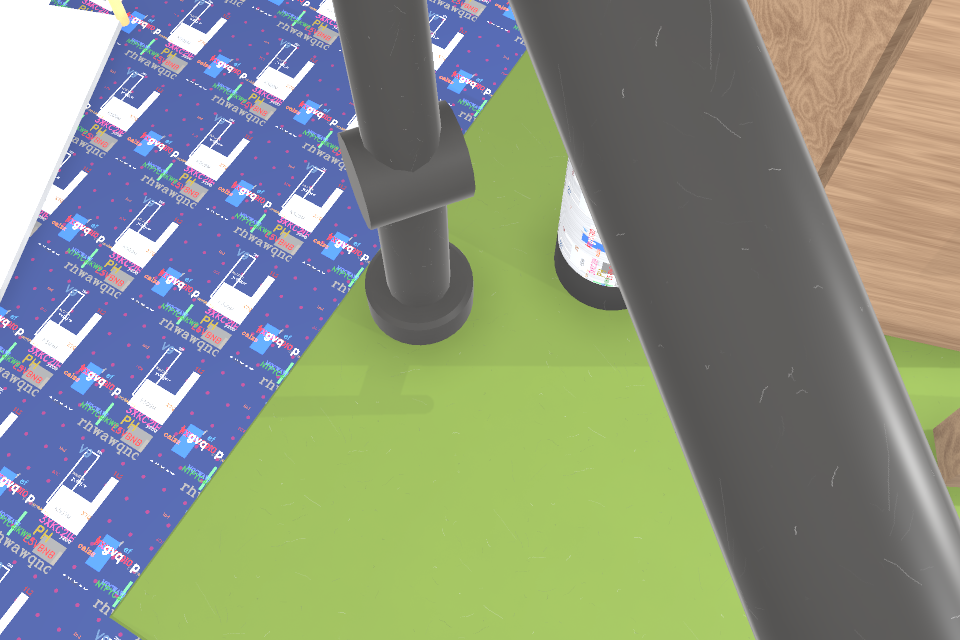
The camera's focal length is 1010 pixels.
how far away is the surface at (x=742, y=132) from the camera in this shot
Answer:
201 millimeters
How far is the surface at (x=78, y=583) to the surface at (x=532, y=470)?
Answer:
826 millimeters
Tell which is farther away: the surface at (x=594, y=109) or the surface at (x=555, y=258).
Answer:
the surface at (x=555, y=258)
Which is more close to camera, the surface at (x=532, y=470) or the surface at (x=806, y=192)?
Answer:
the surface at (x=806, y=192)
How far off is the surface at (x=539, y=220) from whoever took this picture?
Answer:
825 millimeters
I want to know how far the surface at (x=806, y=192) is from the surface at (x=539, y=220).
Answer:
623 millimeters
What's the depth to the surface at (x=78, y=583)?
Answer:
1303 millimeters
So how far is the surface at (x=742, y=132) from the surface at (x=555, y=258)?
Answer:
597 millimeters
